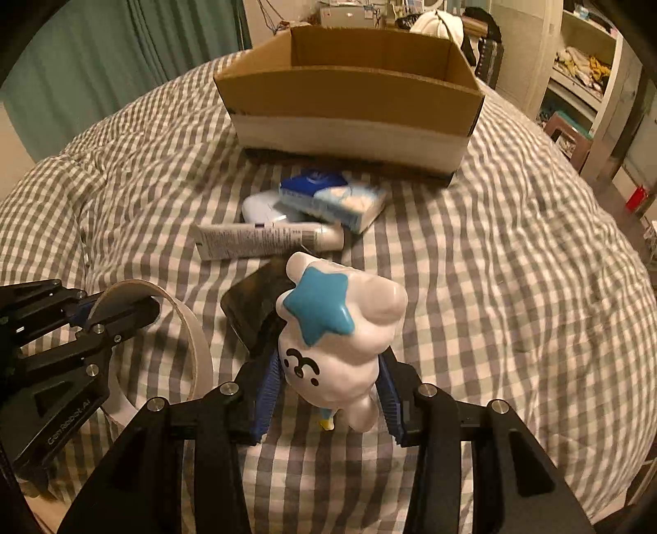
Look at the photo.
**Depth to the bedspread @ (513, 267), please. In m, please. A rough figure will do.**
0.17

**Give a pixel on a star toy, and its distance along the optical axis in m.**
(338, 327), 0.08 meters

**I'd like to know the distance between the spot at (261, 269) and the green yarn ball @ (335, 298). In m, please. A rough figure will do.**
not in frame

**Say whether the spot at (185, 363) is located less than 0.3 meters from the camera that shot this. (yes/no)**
yes

